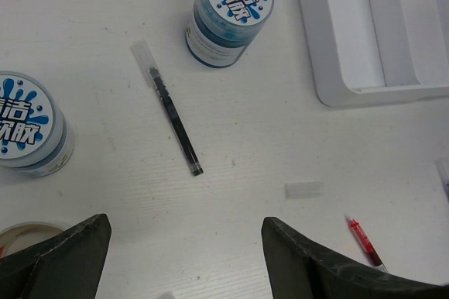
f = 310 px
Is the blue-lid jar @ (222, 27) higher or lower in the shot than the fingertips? Higher.
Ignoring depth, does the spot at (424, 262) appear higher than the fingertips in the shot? No.
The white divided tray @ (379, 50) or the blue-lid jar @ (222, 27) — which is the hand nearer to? The blue-lid jar.
